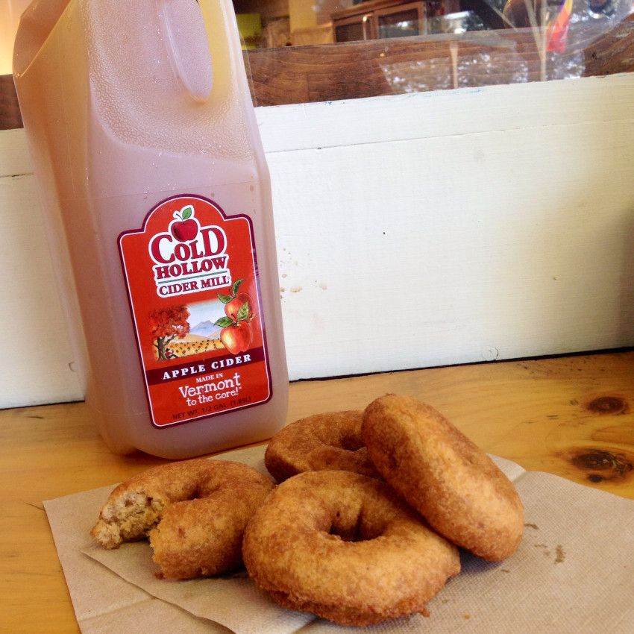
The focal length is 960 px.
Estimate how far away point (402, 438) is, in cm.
37.5
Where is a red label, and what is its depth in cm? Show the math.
Location: (197, 311)
Edges: (181, 197), (210, 414)
Size in pixels = √((210 - 181)² + (414 - 197)²) = 219 px
Actual size ≈ 10.5 cm
Depth = focal length · actual size / size in pixels = 960 · 10.5 / 219 = 46.0 cm
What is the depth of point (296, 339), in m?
0.569
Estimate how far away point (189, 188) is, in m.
0.442
